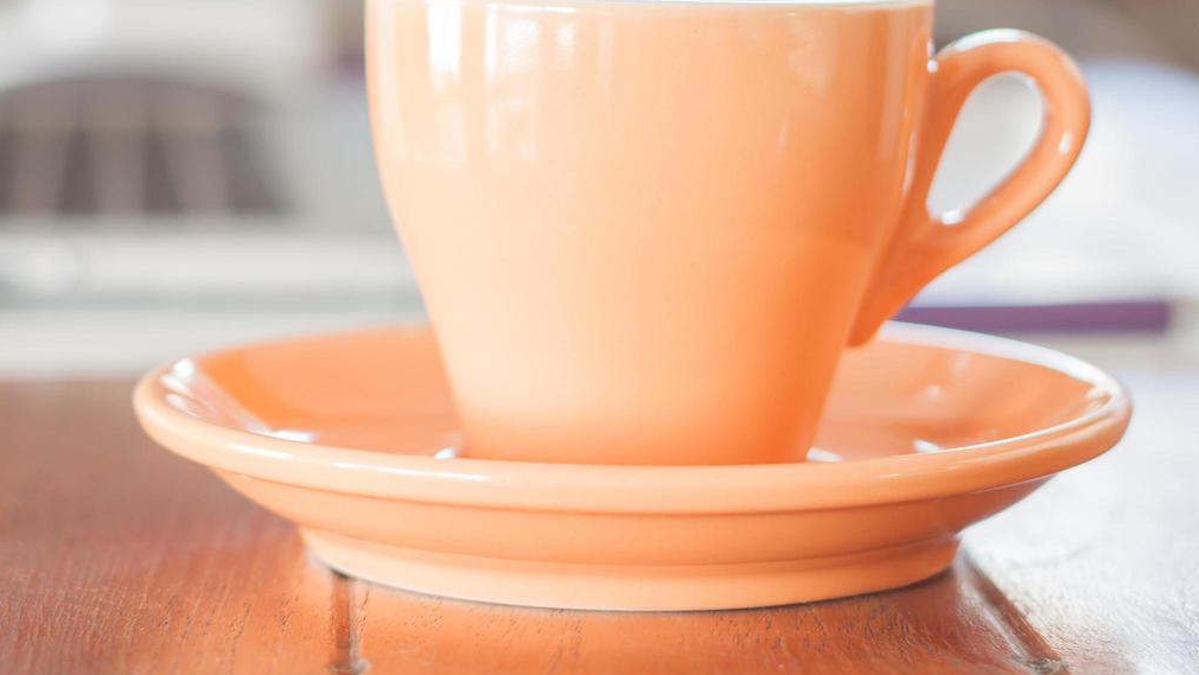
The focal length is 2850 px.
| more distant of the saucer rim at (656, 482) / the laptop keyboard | the laptop keyboard |
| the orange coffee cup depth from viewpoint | 409 millimetres |
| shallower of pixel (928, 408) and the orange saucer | the orange saucer |
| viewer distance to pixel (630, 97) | 405 millimetres |
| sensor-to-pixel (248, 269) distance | 616 millimetres |
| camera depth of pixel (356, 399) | 481 millimetres |
